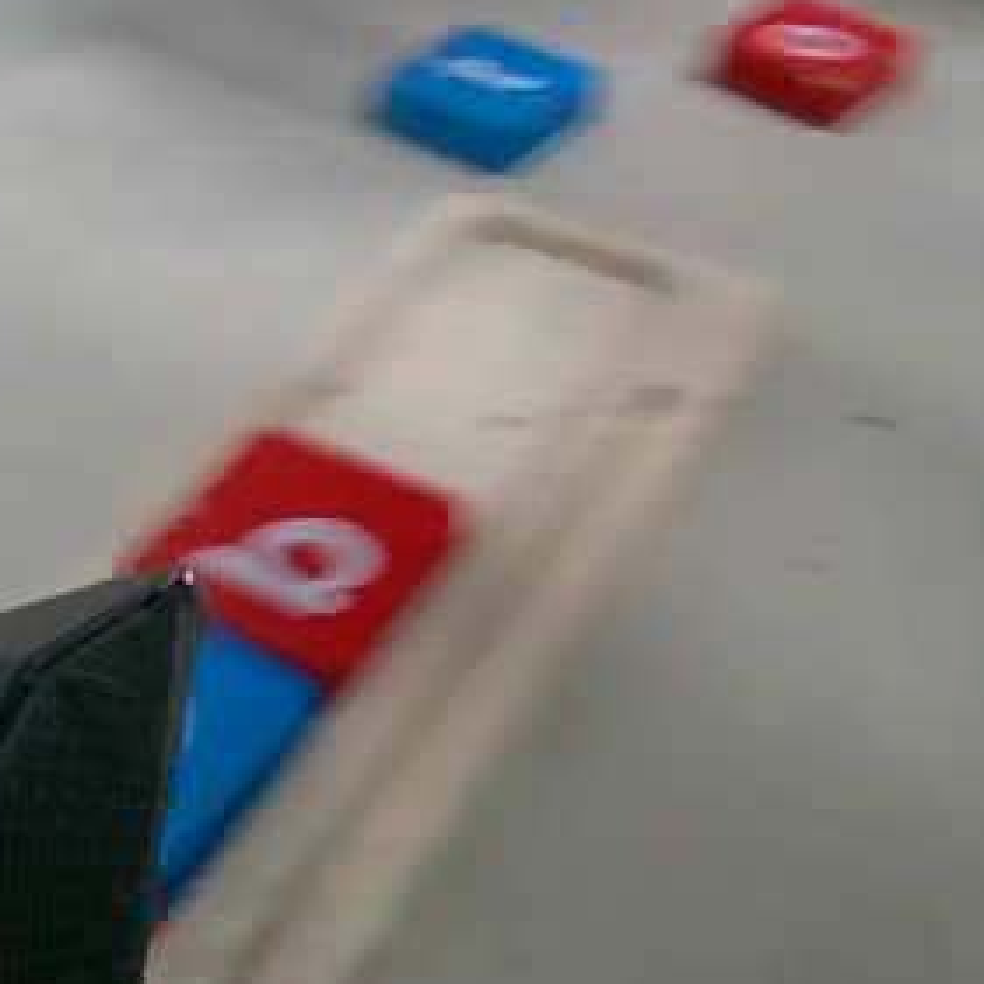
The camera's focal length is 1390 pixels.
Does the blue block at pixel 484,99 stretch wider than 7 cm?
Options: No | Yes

No

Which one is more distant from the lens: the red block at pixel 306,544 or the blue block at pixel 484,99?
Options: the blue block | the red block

the blue block

